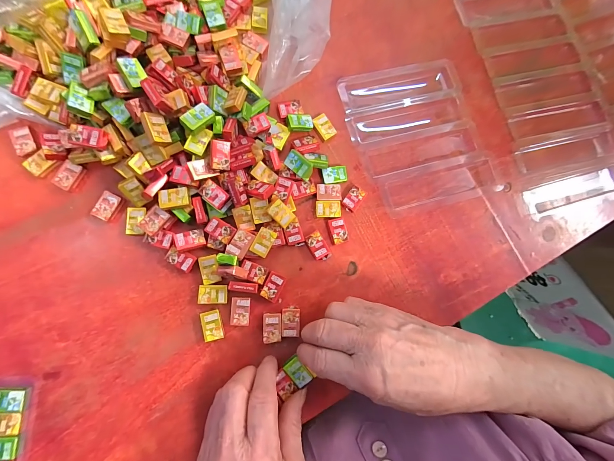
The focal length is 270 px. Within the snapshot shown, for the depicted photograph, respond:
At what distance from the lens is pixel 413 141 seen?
0.302m

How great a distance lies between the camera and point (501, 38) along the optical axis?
32.7cm

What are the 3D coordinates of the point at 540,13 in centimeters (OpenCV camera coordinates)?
(28.8, -26.7, 33.9)

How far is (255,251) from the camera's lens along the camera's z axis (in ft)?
0.828

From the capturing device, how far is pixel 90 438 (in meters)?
0.231

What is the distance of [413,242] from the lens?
0.288 m

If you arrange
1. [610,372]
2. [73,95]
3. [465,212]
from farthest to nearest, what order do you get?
[610,372] > [465,212] > [73,95]

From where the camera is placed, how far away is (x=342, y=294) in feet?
0.896

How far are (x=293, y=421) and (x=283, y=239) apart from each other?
0.513 feet

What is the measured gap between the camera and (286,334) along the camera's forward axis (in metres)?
0.254

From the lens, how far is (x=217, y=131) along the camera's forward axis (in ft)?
0.811

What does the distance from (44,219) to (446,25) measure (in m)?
0.469

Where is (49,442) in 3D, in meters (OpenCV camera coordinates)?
(-0.212, 0.174, 0.226)

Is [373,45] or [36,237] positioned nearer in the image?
[36,237]

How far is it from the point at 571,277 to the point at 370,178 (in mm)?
806

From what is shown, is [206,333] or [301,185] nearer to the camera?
[206,333]

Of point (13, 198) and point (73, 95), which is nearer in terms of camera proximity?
point (73, 95)

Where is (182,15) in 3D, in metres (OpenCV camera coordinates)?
(-0.118, -0.204, 0.261)

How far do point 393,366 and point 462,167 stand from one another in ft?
0.750

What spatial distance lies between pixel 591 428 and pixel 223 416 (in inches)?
11.59

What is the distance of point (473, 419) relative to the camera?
22.5cm

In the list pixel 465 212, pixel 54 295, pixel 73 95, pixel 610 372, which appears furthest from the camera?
pixel 610 372

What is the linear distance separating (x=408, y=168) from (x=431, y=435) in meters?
0.248
